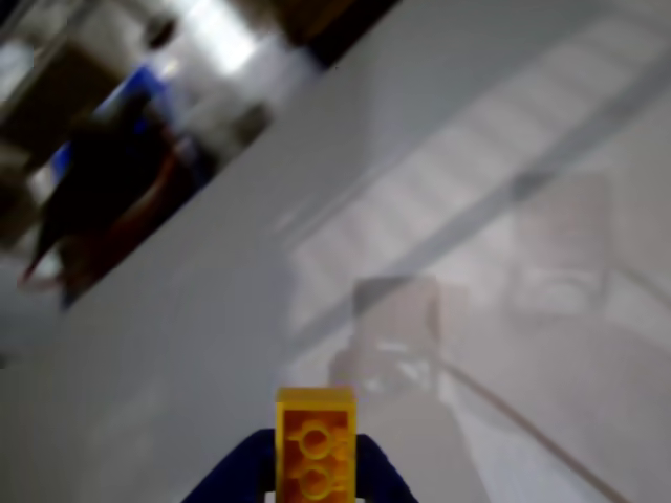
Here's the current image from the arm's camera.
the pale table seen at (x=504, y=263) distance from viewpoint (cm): 22
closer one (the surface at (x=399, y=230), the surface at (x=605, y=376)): surface at (x=605, y=376)
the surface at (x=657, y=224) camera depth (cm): 18
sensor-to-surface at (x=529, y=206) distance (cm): 22
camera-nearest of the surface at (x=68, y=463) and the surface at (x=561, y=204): surface at (x=561, y=204)
